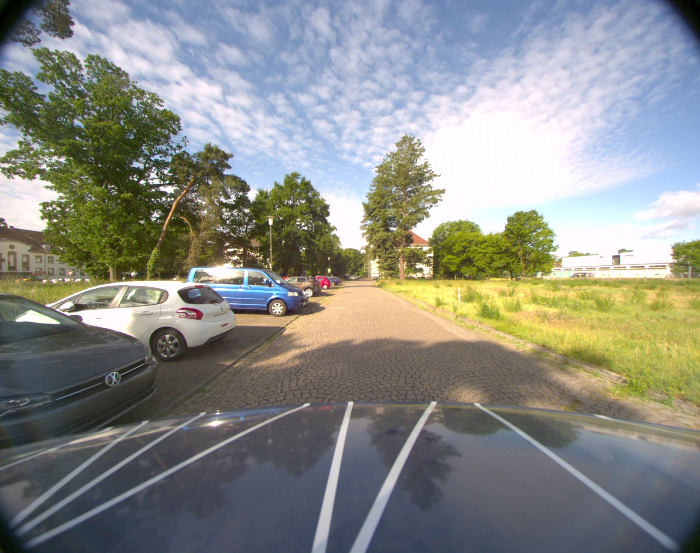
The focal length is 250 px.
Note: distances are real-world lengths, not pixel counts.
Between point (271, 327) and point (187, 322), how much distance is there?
386 centimetres

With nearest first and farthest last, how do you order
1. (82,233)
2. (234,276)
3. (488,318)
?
1. (488,318)
2. (234,276)
3. (82,233)

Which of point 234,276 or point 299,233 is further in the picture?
point 299,233

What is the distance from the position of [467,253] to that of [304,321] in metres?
48.6

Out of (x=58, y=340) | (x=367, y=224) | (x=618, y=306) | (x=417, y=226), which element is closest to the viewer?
(x=58, y=340)

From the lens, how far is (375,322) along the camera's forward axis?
343 inches

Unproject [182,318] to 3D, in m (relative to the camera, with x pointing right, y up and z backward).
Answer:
(-3.14, -0.73, -4.59)

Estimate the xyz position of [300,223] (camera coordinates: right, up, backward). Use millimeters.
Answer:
(-12719, 13840, -61770)

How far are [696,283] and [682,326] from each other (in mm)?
22699

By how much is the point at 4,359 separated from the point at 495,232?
190 feet

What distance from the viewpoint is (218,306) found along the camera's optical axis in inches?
219

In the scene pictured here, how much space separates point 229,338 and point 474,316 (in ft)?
26.4

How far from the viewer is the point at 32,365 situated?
234 cm

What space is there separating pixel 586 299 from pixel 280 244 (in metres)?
53.5

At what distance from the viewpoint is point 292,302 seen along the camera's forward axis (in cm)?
975

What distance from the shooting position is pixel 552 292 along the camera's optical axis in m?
20.4

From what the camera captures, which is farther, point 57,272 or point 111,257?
point 57,272

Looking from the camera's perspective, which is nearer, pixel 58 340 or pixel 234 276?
pixel 58 340

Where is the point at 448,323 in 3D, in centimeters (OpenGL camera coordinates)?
(364, -163, -919)

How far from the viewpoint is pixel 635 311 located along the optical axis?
10151mm

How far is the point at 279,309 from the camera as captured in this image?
972 centimetres

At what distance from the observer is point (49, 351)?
8.65 feet

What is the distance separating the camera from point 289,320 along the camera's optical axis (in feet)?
31.7
